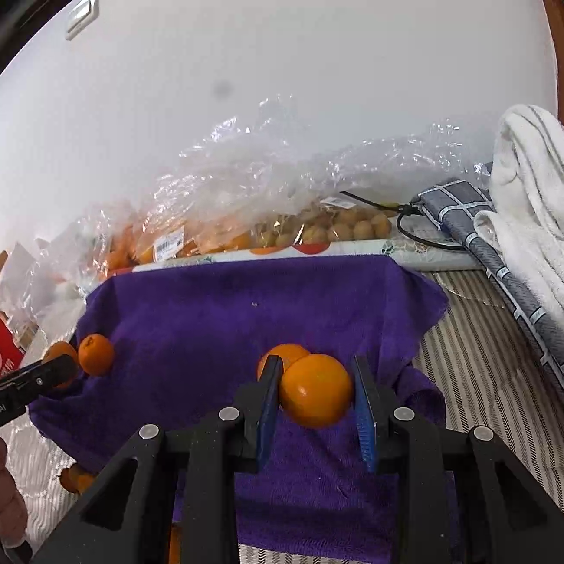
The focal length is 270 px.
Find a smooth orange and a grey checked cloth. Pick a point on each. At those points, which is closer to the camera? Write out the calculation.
Smooth orange: pixel (316, 389), depth ≈ 9.5 cm
Grey checked cloth: pixel (541, 313), depth ≈ 13.6 cm
Comparison: 9.5 < 13.6
Closer to the camera: smooth orange
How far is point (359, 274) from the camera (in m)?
0.213
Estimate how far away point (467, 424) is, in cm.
13.9
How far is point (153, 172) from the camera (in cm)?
32.6
